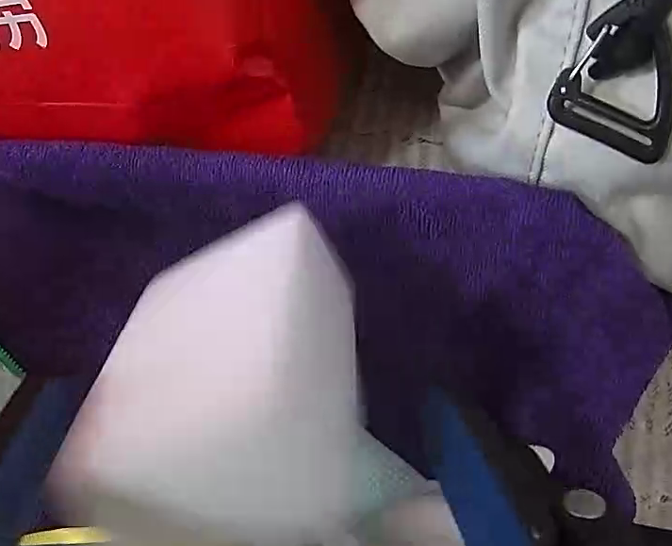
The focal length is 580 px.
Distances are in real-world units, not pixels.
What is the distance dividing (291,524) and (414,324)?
81 millimetres

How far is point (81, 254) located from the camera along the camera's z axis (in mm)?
193

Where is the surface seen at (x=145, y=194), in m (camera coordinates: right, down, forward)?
(-0.061, -0.025, 0.178)

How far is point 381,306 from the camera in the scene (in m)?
0.169

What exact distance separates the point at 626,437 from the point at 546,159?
8.7 centimetres

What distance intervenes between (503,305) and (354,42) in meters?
0.119

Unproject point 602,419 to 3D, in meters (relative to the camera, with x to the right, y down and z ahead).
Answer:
(0.063, 0.034, 0.122)

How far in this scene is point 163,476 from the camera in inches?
3.67

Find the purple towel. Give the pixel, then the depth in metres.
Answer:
(467, 271), 0.157 metres

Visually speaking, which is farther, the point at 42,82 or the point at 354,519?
the point at 42,82

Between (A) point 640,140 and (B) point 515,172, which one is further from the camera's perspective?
(B) point 515,172

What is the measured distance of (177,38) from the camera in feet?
0.467

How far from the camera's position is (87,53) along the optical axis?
0.149m

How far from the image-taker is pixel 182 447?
0.093 m

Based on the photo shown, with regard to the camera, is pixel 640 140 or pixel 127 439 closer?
pixel 127 439

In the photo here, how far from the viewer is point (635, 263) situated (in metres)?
0.142

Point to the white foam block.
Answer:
[232,374]

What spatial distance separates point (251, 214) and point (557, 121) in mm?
92

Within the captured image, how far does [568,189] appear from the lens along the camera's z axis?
0.148 m
